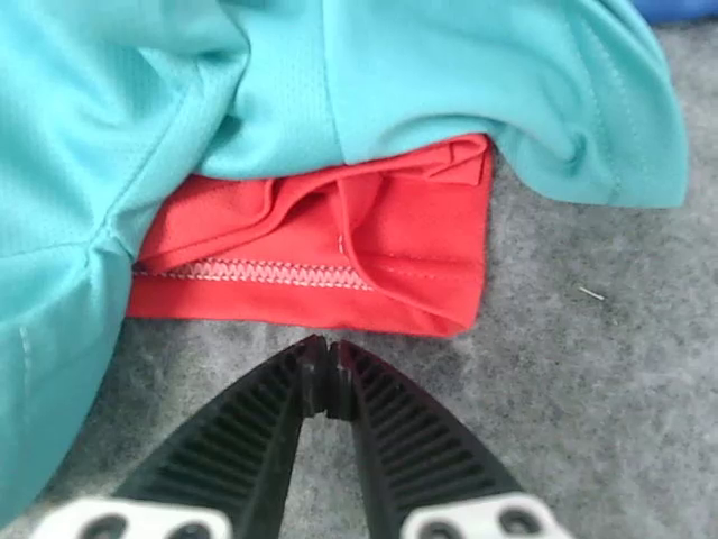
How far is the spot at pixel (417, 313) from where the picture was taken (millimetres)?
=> about 127 millimetres
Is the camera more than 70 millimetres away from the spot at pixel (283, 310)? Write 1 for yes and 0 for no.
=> 1
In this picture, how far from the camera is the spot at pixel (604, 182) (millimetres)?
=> about 122 millimetres
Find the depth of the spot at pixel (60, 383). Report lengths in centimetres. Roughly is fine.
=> about 11 centimetres
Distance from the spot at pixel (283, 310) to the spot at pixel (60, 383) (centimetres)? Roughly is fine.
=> about 5 centimetres
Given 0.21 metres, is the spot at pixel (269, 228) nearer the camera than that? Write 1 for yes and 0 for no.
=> 1
